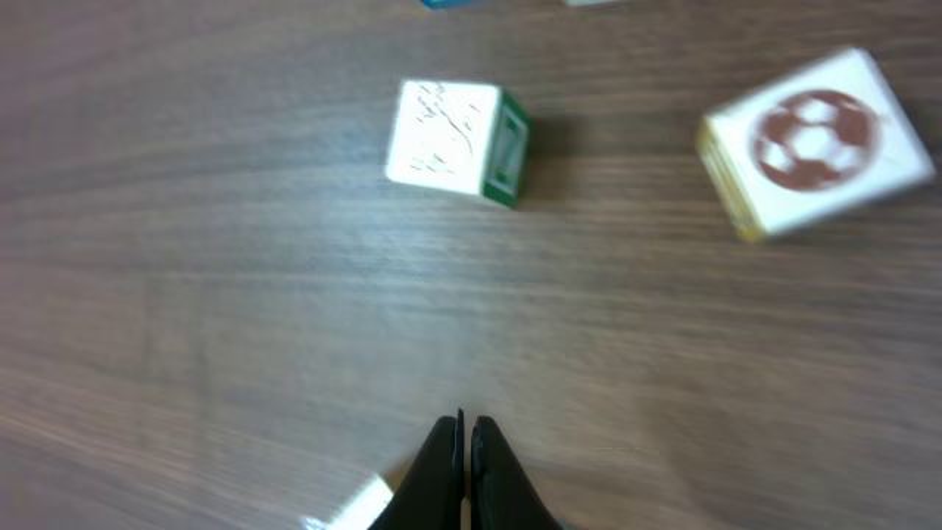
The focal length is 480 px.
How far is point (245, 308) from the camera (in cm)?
20.2
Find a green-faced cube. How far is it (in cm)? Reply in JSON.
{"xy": [462, 122], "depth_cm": 12.9}
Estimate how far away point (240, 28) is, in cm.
20.7
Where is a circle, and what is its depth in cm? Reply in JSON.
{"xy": [816, 134], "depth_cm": 9.7}
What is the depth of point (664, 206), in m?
0.137
